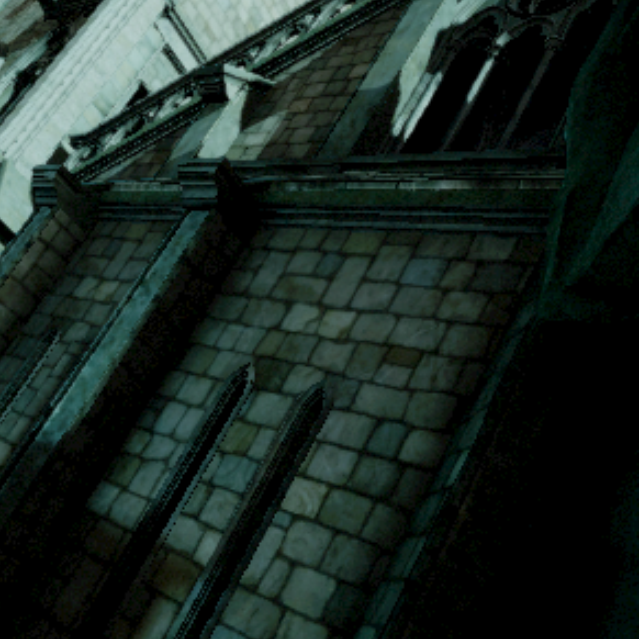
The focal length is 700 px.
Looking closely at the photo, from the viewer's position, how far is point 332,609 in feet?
15.7

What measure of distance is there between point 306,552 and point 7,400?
5.10 meters

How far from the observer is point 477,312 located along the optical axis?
19.3 feet

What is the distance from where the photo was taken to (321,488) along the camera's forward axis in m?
5.49

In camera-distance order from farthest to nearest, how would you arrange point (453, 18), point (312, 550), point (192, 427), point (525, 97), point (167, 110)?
point (167, 110) → point (453, 18) → point (525, 97) → point (192, 427) → point (312, 550)

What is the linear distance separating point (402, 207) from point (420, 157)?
1851 millimetres

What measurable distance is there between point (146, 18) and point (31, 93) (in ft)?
10.1

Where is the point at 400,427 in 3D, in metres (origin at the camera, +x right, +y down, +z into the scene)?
(0.65, 0.87, 5.50)

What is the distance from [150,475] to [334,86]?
722 cm

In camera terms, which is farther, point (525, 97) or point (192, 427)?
point (525, 97)

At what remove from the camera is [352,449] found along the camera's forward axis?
5.60 m

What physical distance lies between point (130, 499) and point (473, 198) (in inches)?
165

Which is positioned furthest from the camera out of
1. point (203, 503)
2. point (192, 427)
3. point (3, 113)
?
point (3, 113)

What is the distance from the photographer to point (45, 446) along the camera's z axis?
6.64 m

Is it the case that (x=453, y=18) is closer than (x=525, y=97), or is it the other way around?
(x=525, y=97)

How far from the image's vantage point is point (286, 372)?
651 cm

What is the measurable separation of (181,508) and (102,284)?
398 centimetres

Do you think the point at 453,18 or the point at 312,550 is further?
the point at 453,18

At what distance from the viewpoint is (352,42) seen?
1199 cm

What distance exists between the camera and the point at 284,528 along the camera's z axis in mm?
5419

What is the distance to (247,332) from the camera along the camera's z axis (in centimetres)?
715

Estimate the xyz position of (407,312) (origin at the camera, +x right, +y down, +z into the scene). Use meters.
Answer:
(0.78, -0.03, 6.26)

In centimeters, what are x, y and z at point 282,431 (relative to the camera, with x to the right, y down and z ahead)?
(-32, 100, 607)
